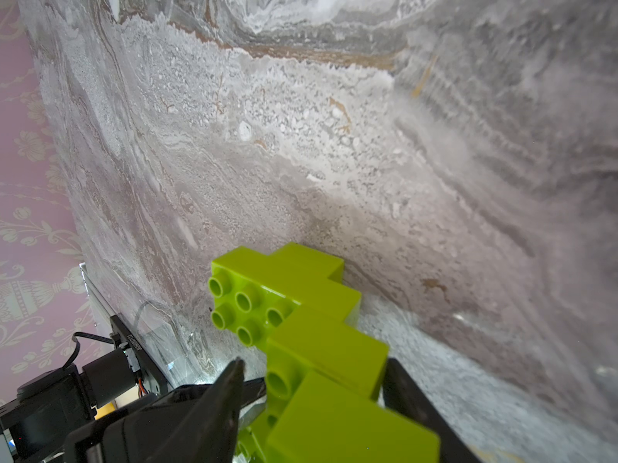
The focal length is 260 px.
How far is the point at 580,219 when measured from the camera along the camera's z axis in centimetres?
7.1

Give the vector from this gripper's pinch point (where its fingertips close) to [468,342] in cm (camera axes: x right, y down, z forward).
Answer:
(5.9, -1.0, 0.2)

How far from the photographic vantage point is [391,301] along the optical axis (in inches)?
4.52

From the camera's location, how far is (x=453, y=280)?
0.096 m

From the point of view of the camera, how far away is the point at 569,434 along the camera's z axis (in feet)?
0.281

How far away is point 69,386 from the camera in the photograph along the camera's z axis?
345mm

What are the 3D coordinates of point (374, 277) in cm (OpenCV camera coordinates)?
(2.9, 1.9, 11.7)

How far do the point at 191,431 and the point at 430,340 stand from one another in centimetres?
9.0

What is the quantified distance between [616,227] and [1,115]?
29.05 inches

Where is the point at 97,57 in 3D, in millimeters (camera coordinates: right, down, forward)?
(-209, -160, 254)

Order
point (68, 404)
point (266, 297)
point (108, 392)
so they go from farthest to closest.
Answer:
point (108, 392) > point (68, 404) > point (266, 297)

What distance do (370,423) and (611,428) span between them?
0.259ft

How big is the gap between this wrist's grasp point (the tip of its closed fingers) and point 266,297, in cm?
3.1

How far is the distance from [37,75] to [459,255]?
0.648 metres

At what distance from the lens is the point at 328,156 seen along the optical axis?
11.6 cm

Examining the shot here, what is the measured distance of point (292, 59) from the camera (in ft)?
0.380

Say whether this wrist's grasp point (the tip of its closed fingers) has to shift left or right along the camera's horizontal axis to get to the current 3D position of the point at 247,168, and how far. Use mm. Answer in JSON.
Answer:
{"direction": "left", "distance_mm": 37}

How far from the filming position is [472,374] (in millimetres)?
100

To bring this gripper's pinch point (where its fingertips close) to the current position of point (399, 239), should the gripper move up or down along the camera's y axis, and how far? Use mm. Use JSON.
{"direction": "up", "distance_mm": 46}

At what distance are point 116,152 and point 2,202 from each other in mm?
400

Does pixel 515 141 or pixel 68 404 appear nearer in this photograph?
pixel 515 141

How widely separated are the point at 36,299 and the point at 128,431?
0.637 m

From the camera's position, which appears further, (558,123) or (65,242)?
(65,242)

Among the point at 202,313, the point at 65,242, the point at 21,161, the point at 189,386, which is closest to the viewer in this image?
the point at 189,386

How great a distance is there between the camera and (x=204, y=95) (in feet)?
0.532

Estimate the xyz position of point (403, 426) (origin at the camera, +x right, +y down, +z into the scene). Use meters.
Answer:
(0.022, 0.042, 0.061)

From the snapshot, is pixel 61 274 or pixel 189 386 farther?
pixel 61 274
